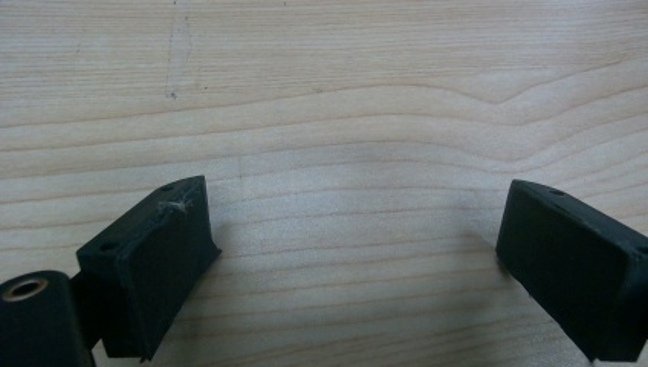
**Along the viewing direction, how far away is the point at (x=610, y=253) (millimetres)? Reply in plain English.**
54 mm or so.

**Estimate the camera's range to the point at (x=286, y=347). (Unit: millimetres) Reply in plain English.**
89 mm.

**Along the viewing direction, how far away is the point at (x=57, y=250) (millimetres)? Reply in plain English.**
99 mm from the camera.

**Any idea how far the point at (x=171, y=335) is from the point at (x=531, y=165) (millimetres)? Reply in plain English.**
Estimated: 124 mm.

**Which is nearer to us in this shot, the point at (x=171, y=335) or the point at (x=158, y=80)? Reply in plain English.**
I'd say the point at (x=171, y=335).

